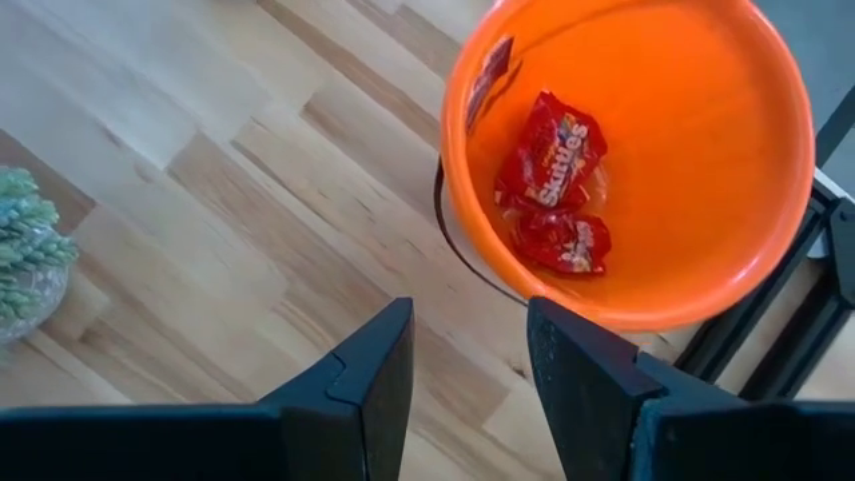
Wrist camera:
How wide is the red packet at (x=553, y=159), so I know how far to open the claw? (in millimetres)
53
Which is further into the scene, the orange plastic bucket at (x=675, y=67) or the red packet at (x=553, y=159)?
red packet
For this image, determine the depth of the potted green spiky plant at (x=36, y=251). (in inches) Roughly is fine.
9
